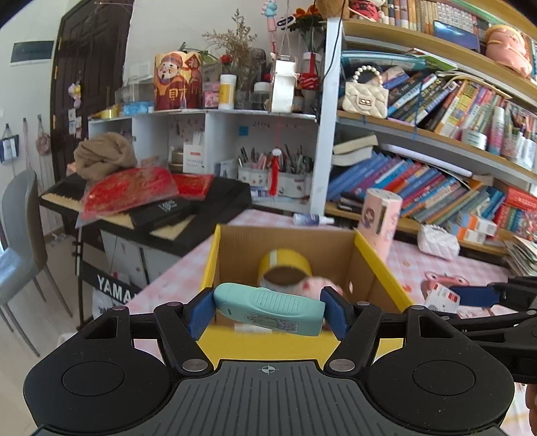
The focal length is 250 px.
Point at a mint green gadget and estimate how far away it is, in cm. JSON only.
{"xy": [268, 308], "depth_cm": 12.3}
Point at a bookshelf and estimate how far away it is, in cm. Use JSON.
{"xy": [436, 138], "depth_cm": 53.9}
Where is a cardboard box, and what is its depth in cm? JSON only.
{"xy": [372, 271], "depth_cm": 34.1}
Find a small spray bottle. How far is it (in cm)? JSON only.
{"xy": [314, 219], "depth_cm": 68.5}
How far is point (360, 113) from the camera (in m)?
0.580
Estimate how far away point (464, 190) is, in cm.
61.2
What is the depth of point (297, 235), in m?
0.402
